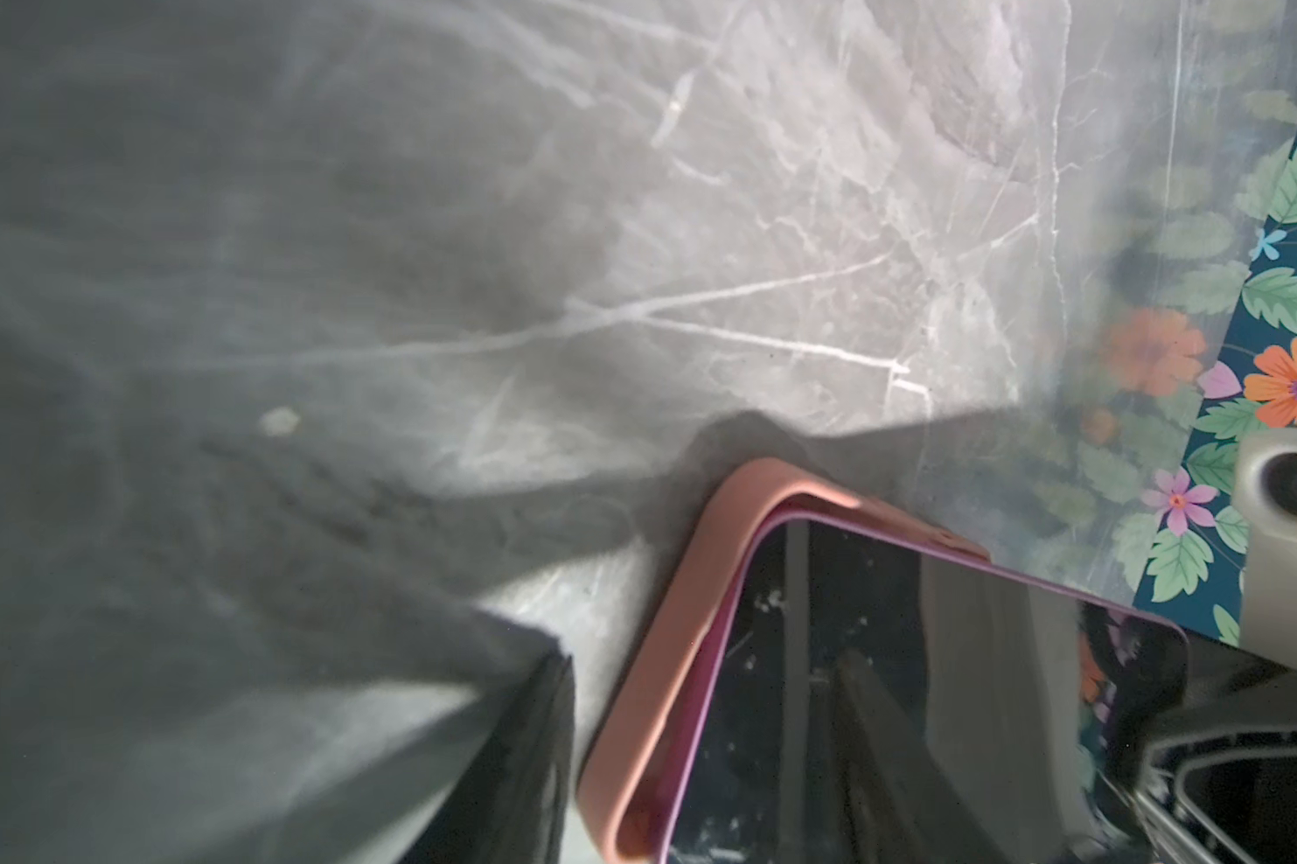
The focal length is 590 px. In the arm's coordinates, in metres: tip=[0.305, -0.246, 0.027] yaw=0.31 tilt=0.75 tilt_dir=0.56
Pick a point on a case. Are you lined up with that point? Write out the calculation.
Case: at (689, 610)
Where the gripper would land if it went straight down: (701, 690)
Gap right in the picture ~ 0.004 m
Gap up in the picture ~ 0.008 m
Picture right, in the arm's axes = (cos(yaw), sin(yaw)) = (cos(0.31), sin(0.31)) = (0.952, 0.305)
Picture up, in the arm's axes = (-sin(yaw), cos(yaw)) = (-0.305, 0.952)
Move = gap right * picture right + gap up * picture up = 0.004 * (0.952, 0.305) + 0.008 * (-0.305, 0.952) = (0.001, 0.009) m
Target = tip + move = (0.305, -0.246) + (0.001, 0.009) = (0.306, -0.237) m
Length of the move = sqrt(0.001**2 + 0.009**2) = 0.009 m
Lined up (within 0.02 m)? 0.009 < 0.02, so yes
